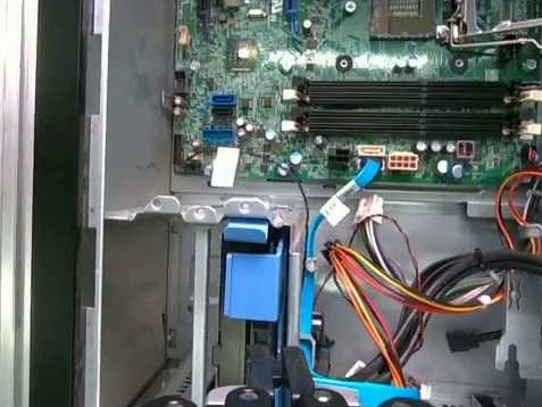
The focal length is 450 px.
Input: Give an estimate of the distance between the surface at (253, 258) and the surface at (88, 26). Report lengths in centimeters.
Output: Approximately 11.4 centimeters
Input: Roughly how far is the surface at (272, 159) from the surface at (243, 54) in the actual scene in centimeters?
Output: Approximately 7.9 centimeters
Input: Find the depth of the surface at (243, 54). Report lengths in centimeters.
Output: Approximately 32.1 centimeters
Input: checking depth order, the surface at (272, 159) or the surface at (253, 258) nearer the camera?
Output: The surface at (253, 258)
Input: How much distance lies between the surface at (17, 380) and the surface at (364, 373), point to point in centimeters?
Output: Approximately 29.3 centimeters
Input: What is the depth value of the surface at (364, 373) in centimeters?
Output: Approximately 26.3 centimeters
